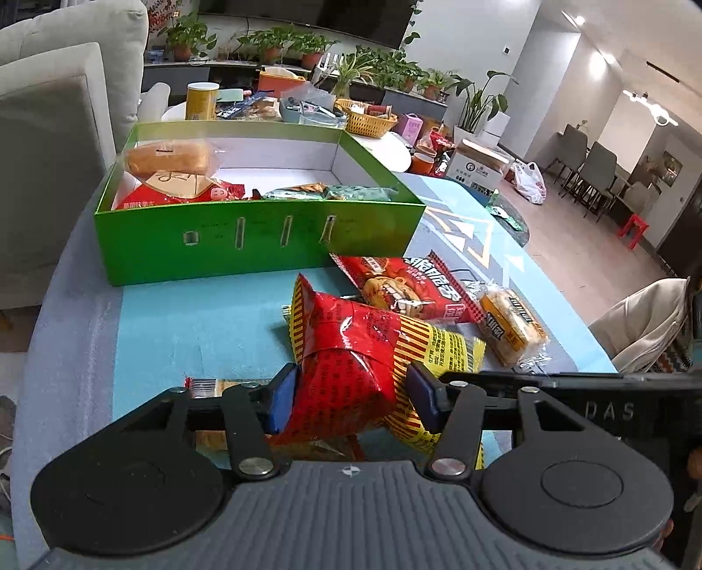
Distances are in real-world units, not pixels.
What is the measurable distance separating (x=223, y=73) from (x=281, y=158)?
6.589 feet

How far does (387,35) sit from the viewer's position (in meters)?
2.02

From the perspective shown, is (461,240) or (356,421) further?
(461,240)

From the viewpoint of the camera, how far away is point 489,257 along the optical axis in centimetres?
40.8

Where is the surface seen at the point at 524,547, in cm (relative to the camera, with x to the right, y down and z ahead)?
(2.8, 4.1, 3.6)

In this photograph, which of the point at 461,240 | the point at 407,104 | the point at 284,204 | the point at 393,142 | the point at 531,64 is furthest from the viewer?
the point at 531,64

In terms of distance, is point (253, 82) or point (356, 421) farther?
point (253, 82)

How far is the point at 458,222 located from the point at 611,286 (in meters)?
2.47

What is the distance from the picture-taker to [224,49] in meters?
1.70

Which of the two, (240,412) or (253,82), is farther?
(253,82)

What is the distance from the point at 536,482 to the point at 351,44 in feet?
9.16

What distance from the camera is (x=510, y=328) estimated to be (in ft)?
0.87

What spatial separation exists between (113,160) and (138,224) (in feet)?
1.18

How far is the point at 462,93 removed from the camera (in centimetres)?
259.7

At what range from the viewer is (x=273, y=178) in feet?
1.30

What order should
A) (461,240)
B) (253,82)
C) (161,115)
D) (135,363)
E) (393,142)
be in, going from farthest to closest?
(253,82) > (393,142) > (161,115) > (461,240) > (135,363)

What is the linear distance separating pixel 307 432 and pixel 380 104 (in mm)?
2720

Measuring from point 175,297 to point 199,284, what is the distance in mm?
23

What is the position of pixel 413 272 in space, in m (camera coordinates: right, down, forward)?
(0.056, -0.019, 0.284)

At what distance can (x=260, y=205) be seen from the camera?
0.23 m

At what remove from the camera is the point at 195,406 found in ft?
0.28

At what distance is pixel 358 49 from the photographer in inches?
80.72

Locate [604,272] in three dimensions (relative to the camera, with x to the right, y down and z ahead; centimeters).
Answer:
(211.2, -18.0, 213.1)
